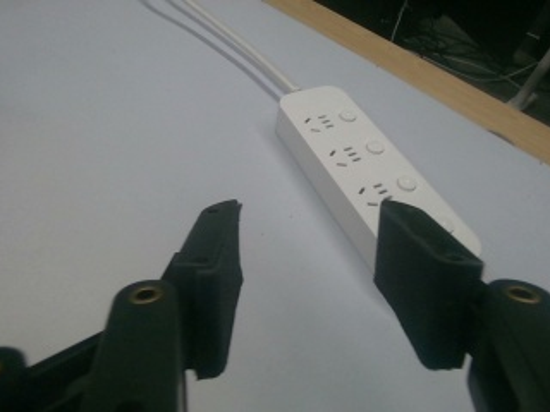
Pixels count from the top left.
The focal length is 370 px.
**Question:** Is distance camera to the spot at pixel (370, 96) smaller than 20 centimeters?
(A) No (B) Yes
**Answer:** A

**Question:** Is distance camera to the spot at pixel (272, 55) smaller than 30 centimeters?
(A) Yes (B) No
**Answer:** B

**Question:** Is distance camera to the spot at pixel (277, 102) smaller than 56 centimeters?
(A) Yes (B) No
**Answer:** A

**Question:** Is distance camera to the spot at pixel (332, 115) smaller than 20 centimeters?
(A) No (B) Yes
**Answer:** A

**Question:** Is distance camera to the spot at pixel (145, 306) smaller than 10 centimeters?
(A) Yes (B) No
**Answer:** A

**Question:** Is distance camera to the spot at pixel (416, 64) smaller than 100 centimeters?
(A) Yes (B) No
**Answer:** A

